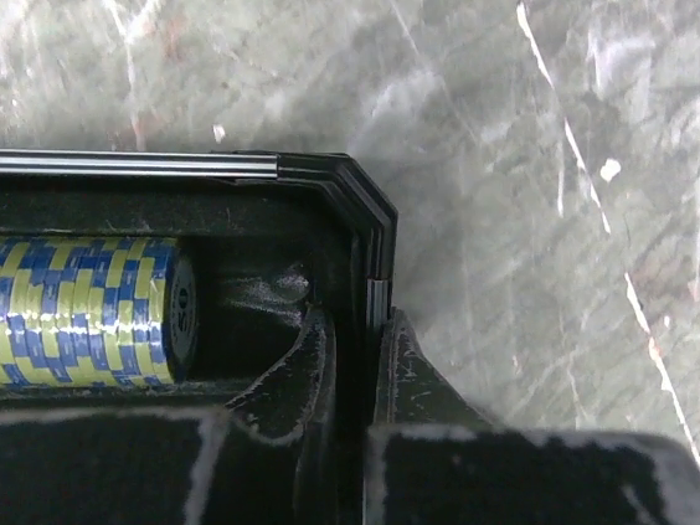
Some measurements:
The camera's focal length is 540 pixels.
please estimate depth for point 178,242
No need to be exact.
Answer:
Around 6 inches.
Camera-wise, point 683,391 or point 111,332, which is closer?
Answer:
Point 111,332.
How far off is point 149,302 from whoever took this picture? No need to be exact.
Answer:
Around 5 inches.
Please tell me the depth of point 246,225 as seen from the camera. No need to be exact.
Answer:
Around 6 inches.
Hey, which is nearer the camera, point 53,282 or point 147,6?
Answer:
Point 53,282.
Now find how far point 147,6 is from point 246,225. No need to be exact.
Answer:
Around 3 inches.
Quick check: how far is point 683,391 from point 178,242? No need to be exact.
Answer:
Around 7 inches.
